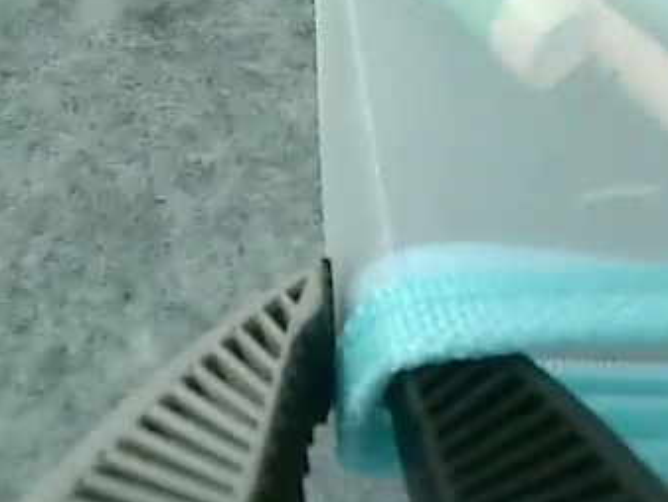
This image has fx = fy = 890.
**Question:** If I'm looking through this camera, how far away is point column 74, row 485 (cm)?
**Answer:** 9.2 centimetres

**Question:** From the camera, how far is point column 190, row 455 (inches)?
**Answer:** 3.8 inches

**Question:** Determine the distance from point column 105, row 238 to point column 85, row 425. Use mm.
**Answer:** 39 millimetres

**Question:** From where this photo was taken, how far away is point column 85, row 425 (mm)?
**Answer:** 187 millimetres

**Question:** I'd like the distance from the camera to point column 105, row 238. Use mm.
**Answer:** 198 millimetres

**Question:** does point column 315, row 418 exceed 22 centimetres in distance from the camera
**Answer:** no

